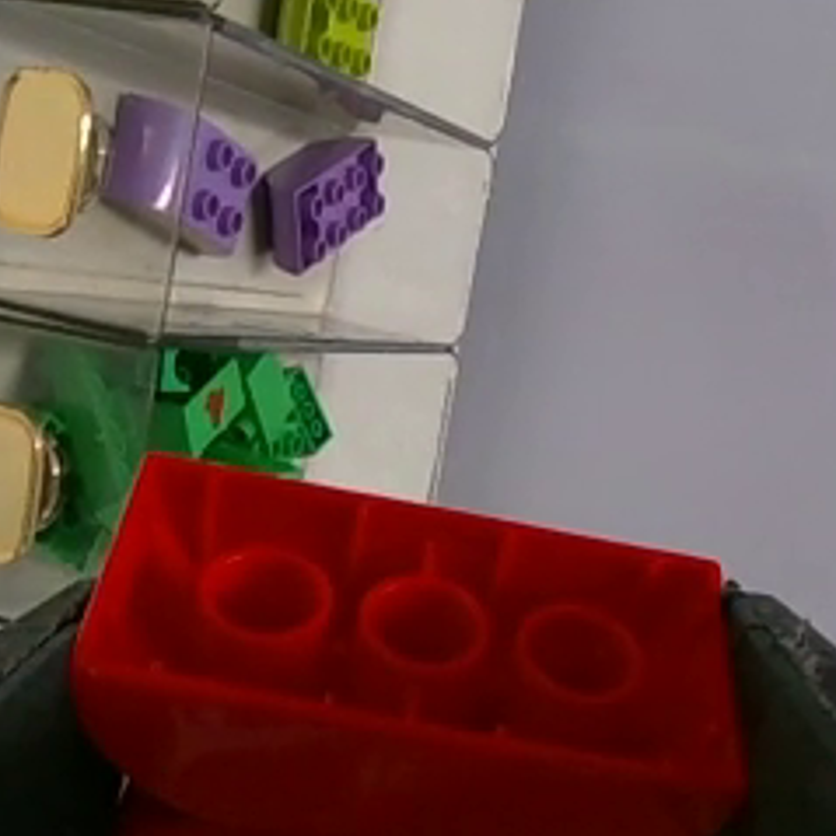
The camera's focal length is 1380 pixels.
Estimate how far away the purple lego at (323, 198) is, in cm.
52.3
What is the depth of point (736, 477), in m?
0.730
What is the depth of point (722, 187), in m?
0.732
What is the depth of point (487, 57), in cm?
53.4
